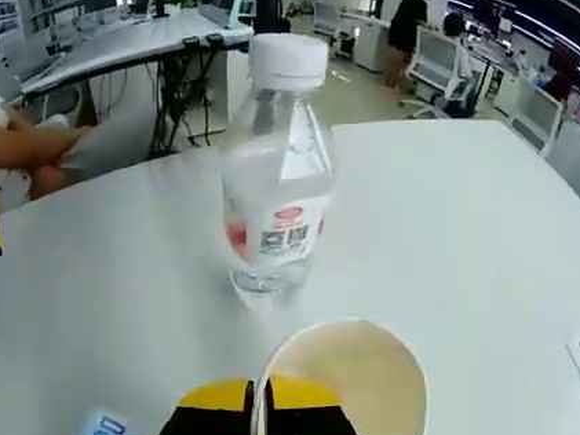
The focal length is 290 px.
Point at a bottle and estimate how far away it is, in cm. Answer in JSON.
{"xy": [273, 187], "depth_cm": 12.1}
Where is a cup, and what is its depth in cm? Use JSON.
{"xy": [364, 380], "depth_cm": 10.0}
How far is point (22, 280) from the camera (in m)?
0.218
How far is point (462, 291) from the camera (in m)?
0.219
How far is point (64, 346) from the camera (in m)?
0.183
